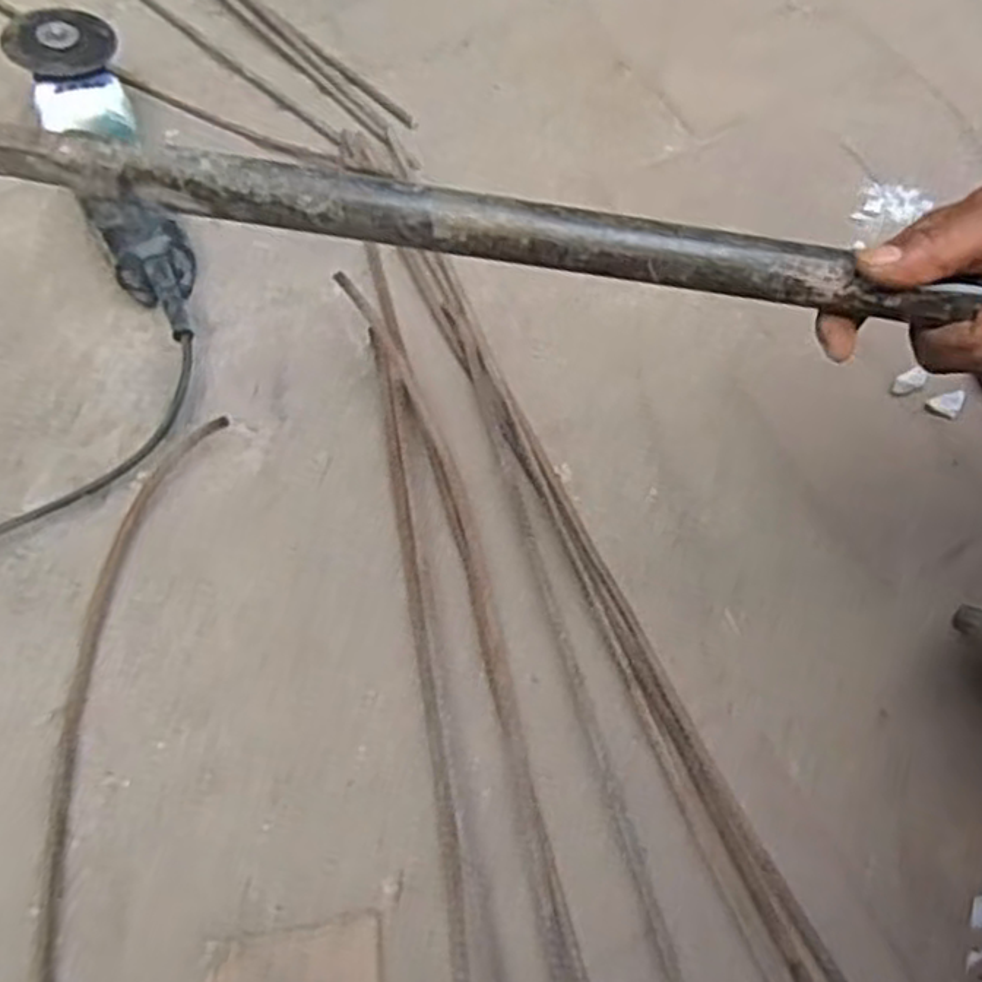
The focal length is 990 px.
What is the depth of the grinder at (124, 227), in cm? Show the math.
Endpoints: (29, 10), (192, 337)
True size ≈ 28.2 cm
Size in the image = √((192 − 29)² + (337 − 10)²) = 365 px
Distance = focal length × true size / size in the image = 990 × 28.2 / 365 = 76.5 cm
